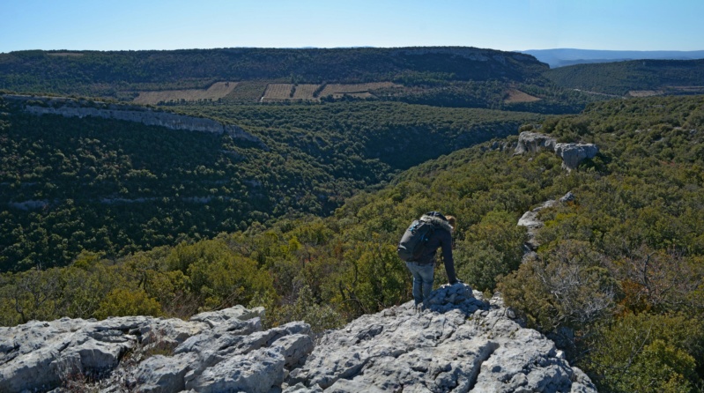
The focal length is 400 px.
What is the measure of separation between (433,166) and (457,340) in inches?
2045

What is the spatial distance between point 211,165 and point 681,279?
48.6 meters

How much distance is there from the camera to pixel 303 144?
68875 mm

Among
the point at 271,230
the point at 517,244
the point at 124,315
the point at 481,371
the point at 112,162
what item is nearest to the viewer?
the point at 481,371

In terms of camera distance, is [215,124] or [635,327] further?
[215,124]

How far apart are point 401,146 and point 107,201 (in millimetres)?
50285

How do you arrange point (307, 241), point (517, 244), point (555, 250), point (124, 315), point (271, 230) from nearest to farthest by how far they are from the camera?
point (124, 315) < point (555, 250) < point (517, 244) < point (307, 241) < point (271, 230)

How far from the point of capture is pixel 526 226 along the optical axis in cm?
1767

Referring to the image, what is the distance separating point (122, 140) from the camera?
4784 centimetres

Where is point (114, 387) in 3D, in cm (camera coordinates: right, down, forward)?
(-351, 282, 590)

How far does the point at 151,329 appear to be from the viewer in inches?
289

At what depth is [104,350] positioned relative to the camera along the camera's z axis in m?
6.50

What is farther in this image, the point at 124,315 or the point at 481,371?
the point at 124,315

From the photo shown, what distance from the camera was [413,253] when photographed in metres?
8.07

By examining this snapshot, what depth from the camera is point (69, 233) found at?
1362 inches

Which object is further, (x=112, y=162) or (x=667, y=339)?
(x=112, y=162)

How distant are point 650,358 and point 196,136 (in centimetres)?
5665

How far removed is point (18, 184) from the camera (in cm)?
3650

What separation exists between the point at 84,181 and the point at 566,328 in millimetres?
44972

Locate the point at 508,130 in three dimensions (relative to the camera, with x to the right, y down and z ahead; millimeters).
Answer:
(29586, -12383, 75312)

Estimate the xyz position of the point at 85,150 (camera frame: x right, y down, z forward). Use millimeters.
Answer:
(-29026, -5029, 43406)

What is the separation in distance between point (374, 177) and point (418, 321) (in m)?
58.6

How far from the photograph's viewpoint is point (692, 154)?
2895 centimetres
